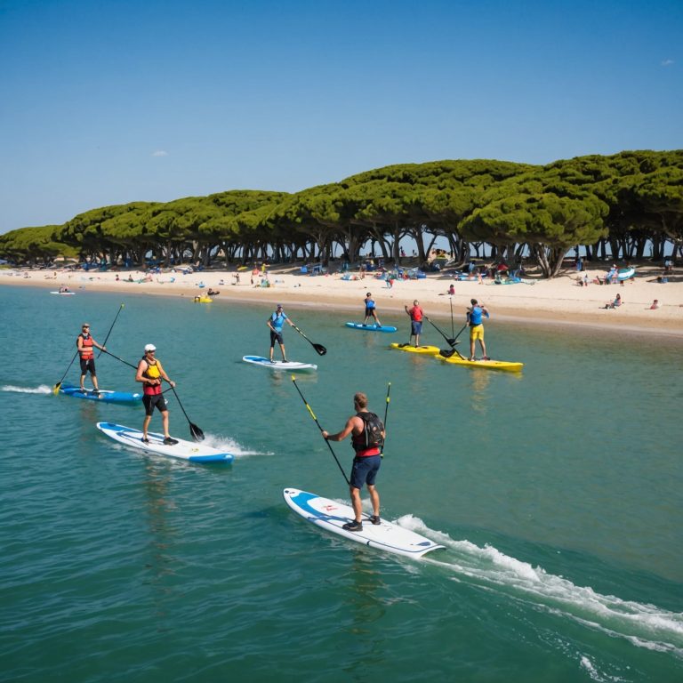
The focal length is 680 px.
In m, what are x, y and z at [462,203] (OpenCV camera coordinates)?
(9.50, -10.82, 53.09)

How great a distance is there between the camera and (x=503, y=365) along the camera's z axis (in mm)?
22203

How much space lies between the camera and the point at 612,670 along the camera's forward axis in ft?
20.8

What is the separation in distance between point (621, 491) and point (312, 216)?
176 feet

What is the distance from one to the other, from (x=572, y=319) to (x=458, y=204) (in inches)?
733

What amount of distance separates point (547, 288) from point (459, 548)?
125 ft

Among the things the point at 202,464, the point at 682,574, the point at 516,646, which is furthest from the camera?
the point at 202,464

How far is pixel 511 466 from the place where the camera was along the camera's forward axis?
12328 mm

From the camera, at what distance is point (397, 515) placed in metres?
9.88

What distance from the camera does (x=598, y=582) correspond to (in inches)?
316

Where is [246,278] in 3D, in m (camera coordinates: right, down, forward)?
(-9.32, -6.17, 66.75)

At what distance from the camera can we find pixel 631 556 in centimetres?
877

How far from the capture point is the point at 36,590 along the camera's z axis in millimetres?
7719

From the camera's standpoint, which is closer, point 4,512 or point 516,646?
point 516,646

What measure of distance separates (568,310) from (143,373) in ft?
103

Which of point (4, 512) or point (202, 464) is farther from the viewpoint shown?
point (202, 464)

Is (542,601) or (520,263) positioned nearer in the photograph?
(542,601)

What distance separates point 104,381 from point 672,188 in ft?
123

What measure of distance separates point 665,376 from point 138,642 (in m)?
19.3

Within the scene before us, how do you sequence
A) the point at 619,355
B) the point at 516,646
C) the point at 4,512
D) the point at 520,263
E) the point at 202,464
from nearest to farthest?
the point at 516,646 → the point at 4,512 → the point at 202,464 → the point at 619,355 → the point at 520,263

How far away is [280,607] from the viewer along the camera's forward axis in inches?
291

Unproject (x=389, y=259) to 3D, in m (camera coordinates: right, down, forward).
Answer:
(4.96, -8.42, 69.44)

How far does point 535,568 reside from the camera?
8.30 metres
